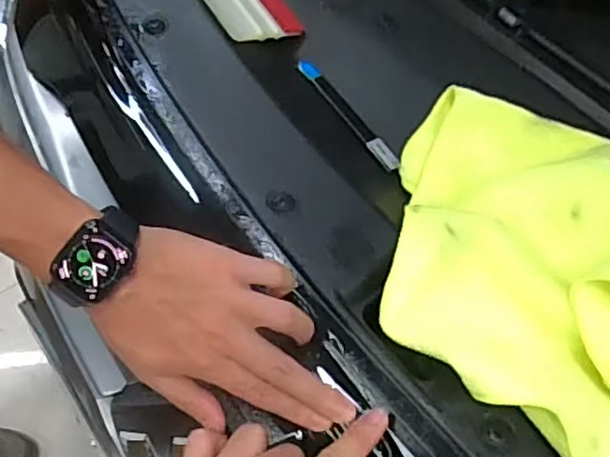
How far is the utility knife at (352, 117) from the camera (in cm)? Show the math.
Edge pixels: (301, 60), (397, 171)
True size across the line of sight ≈ 11.8 cm
Size in pixels = sqrt((397 - 301)^2 + (171 - 60)^2) = 147 px
Focal length ≈ 660 px
Depth = focal length * true size / size in pixels = 660 * 11.8 / 147 = 53.0 cm
